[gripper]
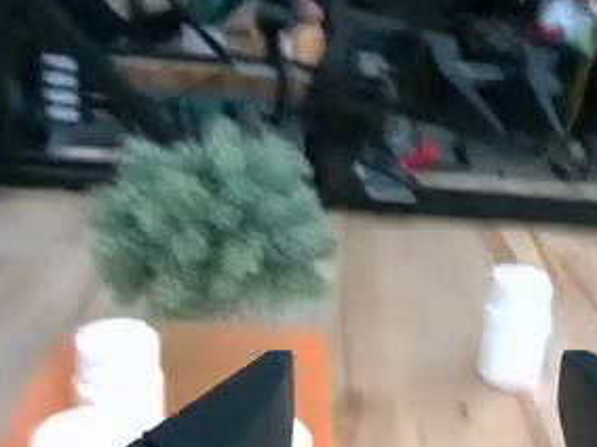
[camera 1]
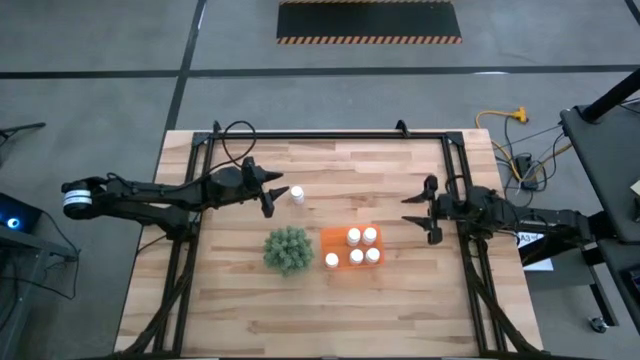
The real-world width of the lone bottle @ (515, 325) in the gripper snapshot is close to 4.3 cm.
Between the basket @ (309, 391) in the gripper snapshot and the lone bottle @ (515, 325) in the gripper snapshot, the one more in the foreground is the basket.
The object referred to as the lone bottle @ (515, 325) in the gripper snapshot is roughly 8.2 cm long.
